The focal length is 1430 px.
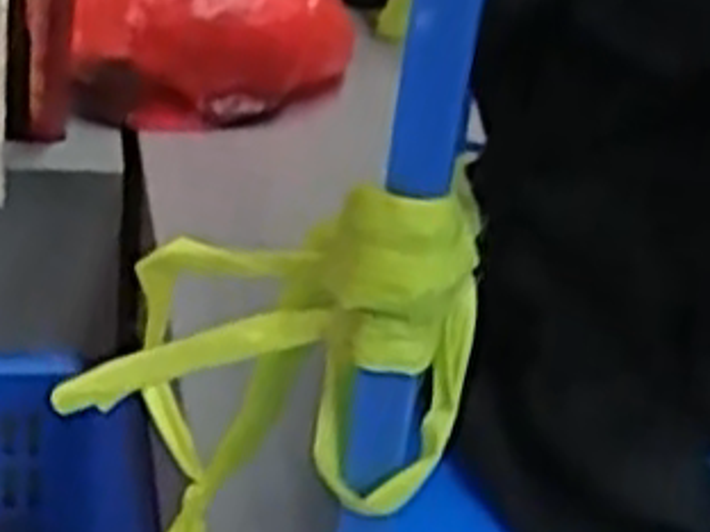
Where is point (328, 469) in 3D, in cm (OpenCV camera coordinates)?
(-0.8, 6.4, 45.3)

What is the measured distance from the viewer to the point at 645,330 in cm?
70.3

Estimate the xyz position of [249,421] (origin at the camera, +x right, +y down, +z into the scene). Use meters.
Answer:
(-0.040, 0.059, 0.541)

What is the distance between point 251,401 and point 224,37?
0.371 metres

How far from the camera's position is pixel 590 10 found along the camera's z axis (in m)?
0.500

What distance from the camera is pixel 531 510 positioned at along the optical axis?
58.0cm

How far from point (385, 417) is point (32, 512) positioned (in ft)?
1.773

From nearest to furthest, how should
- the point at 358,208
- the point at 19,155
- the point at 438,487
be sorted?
1. the point at 358,208
2. the point at 438,487
3. the point at 19,155

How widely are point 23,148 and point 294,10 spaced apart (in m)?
0.181

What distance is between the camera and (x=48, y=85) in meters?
0.793

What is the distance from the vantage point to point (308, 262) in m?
0.490

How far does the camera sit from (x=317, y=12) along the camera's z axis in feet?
2.845

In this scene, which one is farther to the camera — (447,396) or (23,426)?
(23,426)

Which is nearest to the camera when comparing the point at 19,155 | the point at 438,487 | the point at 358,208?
the point at 358,208

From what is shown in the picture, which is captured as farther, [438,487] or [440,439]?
[438,487]

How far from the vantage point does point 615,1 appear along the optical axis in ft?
1.617

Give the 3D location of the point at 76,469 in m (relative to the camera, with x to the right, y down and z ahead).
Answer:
(-0.176, 0.130, 0.899)

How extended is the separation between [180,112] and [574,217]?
11.57 inches

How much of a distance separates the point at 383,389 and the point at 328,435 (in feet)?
0.095

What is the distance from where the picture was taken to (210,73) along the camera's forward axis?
2.809ft

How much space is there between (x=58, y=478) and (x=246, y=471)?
351mm

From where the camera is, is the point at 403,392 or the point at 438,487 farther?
the point at 438,487

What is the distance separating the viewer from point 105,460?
0.891 m
